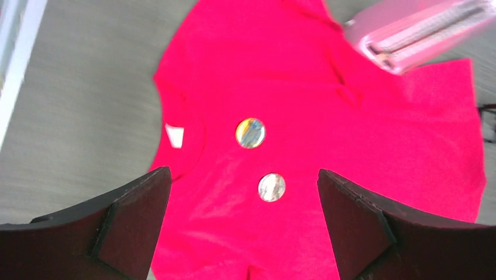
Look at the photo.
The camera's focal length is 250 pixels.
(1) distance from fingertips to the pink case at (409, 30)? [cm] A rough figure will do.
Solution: I estimate 30 centimeters.
